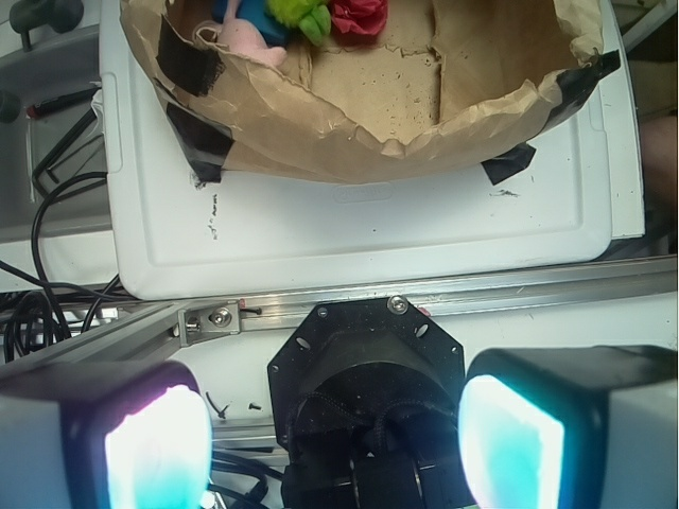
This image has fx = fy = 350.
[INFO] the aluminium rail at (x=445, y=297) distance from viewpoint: 28.4 cm
